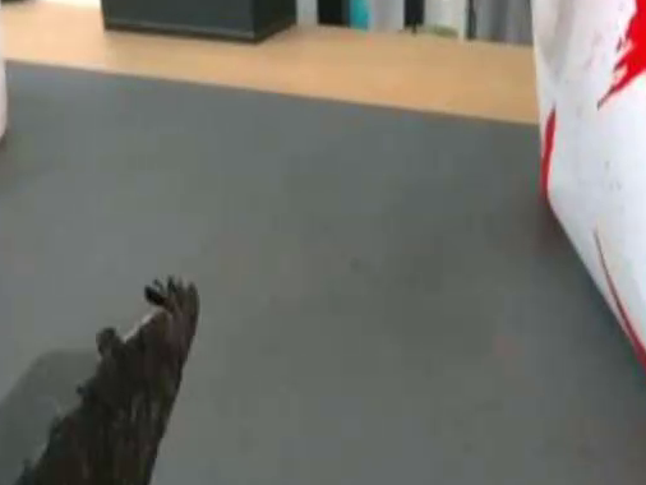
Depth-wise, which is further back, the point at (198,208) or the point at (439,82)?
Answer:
The point at (439,82)
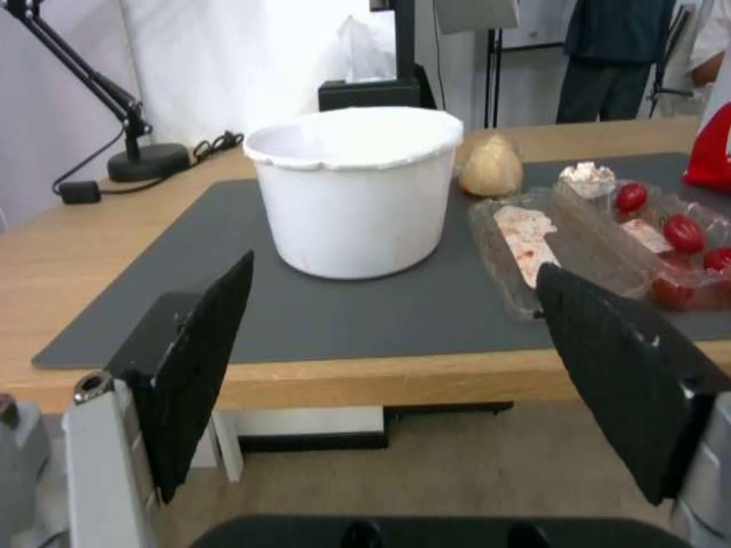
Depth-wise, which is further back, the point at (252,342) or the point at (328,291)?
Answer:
The point at (328,291)
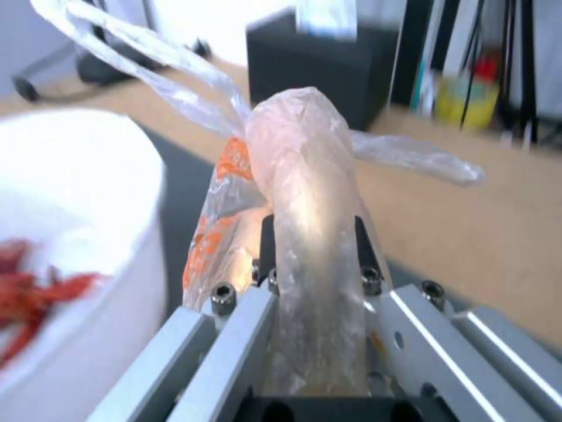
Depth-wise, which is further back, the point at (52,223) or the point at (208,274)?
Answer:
The point at (52,223)
